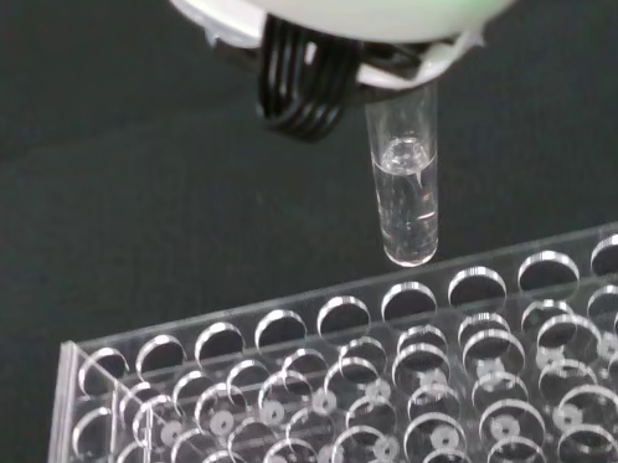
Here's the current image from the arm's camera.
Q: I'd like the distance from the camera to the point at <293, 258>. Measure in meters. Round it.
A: 0.38
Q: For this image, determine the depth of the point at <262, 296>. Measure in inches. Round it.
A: 15
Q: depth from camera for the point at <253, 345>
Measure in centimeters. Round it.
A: 35
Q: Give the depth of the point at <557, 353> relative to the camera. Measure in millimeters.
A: 315
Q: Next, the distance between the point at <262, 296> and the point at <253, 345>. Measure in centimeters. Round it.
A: 3
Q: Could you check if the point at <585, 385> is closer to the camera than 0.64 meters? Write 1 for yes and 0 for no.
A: 1
